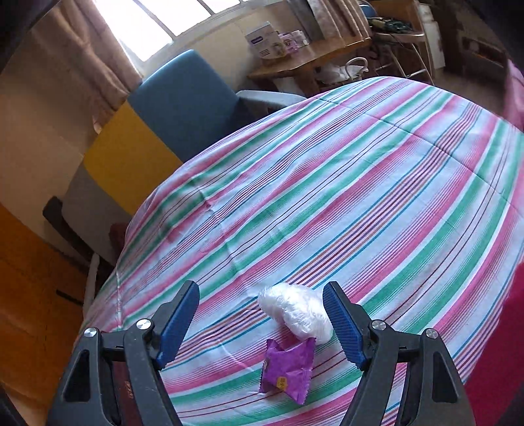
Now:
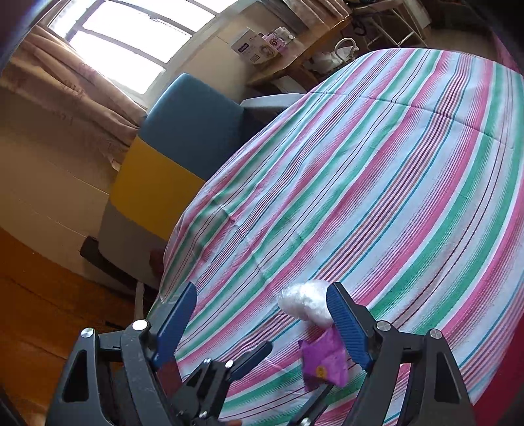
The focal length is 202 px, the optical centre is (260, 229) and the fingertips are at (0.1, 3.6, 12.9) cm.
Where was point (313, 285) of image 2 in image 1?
[298, 291]
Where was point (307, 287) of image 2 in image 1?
[292, 293]
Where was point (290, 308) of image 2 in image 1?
[268, 308]
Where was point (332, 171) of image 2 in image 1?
[324, 175]
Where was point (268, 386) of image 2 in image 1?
[230, 384]
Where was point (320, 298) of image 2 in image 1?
[303, 308]
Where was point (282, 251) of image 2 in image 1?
[259, 244]
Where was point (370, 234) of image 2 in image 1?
[355, 243]
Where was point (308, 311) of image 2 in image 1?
[287, 319]
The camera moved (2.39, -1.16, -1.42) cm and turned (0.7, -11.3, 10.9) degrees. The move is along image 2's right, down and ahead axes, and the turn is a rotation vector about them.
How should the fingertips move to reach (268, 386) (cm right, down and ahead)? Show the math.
In image 1: (230, 384)
Lens distortion: too large to triangulate
Depth by eye ≈ 18.6 cm
Right of the camera ≈ 1.0 cm
Down from the camera ≈ 18.7 cm
From the fingertips = (right, down, depth) - fingertips = (1.0, 18.7, 18.6) - (0.1, 3.6, 12.9) = (0.9, 15.1, 5.7) cm
Would the fingertips close on that exact spot? no
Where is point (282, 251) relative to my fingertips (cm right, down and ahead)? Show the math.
In image 1: (259, 244)
Lens distortion: small
Without the rotation = (259, 244) rotated by (-0.7, 11.3, -10.9) degrees = (302, 243)
Parallax in x = 302 - 282 = 20 px
Pixels from centre = 302 - 260 = 42 px
Depth = (focal length × move right - pixels from centre × move ahead) / parallax = (202 × 2.39 - 42 × (-1.42)) / 20 = (482.78 - (-59.64)) / 20 = 542.42 / 20 = 27.1 cm
Right of the camera = (x - centre x) × depth / focal length = (282 - 260) × 27.1 / 202 = 3.0 cm
Down from the camera = (y - centre y) × depth / focal length = (251 - 229) × 27.1 / 202 = 3.0 cm
From the fingertips = (right, down, depth) - fingertips = (3.0, 3.0, 27.1) - (0.1, 3.6, 12.9) = (2.9, -0.6, 14.2) cm
Would the fingertips close on that exact spot? no
